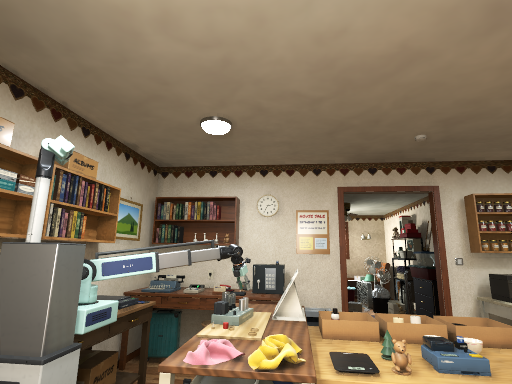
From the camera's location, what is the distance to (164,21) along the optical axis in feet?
5.197

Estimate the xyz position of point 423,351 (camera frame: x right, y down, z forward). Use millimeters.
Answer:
(739, 703, 1324)

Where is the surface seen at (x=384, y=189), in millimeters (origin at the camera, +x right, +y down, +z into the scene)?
(1643, -32, 3837)

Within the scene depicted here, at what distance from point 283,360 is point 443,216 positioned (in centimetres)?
345.4

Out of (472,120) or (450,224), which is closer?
(472,120)

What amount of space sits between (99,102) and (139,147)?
1079 millimetres

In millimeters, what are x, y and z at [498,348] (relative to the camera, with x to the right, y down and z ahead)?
(1225, 791, 1516)

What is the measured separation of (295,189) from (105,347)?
2785mm

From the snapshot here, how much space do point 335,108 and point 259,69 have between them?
2.708 ft

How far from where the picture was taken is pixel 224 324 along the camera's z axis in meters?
1.440

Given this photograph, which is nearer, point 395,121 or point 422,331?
point 422,331

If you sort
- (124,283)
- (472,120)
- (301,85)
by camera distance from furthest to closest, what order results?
(124,283), (472,120), (301,85)

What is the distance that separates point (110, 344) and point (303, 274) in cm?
228.2

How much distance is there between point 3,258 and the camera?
1.049 metres

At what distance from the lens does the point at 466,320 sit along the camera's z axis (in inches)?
70.16

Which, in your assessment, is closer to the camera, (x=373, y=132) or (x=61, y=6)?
(x=61, y=6)

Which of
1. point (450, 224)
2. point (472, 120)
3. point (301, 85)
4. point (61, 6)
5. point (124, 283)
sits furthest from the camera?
point (450, 224)

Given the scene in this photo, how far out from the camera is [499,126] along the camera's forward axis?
278.1 centimetres

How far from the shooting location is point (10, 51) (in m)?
1.847

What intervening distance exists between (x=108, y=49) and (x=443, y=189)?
3871mm

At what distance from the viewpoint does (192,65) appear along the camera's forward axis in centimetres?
195.4

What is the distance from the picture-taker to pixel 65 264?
1072 millimetres

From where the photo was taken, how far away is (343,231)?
12.456 feet
